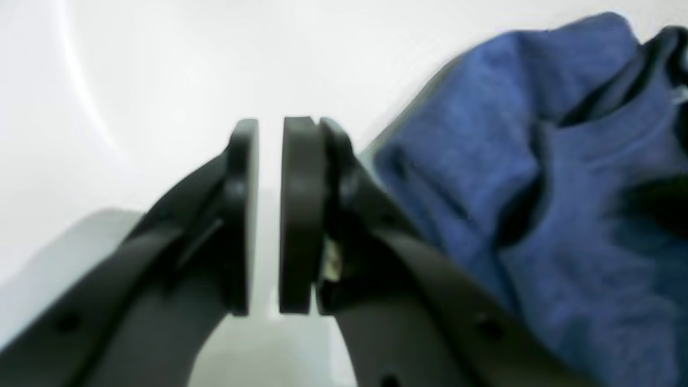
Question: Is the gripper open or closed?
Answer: Slightly open

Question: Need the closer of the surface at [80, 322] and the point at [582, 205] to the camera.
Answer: surface at [80, 322]

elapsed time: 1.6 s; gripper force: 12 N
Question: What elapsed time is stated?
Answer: The stated elapsed time is 1.6 s.

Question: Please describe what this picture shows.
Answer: The picture shows the two dark jaws of a gripper above a white surface, with a crumpled piece of blue fabric on the right.

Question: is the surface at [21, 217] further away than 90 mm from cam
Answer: yes

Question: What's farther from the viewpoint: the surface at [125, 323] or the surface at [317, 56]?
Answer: surface at [317, 56]

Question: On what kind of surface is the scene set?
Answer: The scene is set on a smooth, plain white surface.

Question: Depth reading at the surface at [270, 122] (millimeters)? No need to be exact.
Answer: 207

